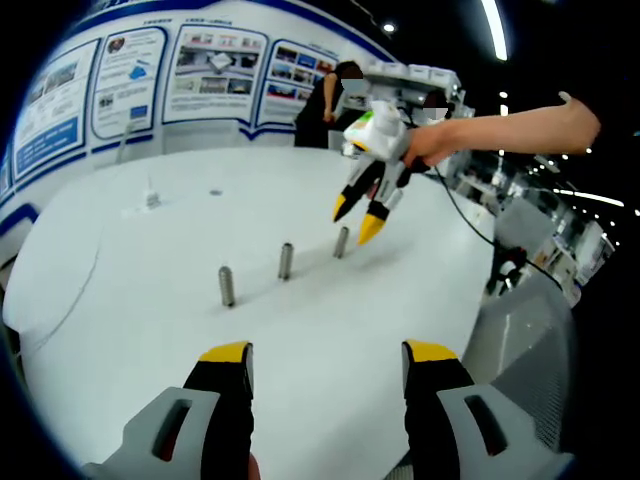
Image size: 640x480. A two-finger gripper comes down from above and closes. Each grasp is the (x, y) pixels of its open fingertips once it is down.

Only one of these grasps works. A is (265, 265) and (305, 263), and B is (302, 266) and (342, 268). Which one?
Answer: A

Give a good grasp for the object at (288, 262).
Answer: [[263, 264], [305, 263]]

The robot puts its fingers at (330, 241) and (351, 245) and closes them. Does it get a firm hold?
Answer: Yes

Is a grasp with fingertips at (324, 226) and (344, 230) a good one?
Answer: No

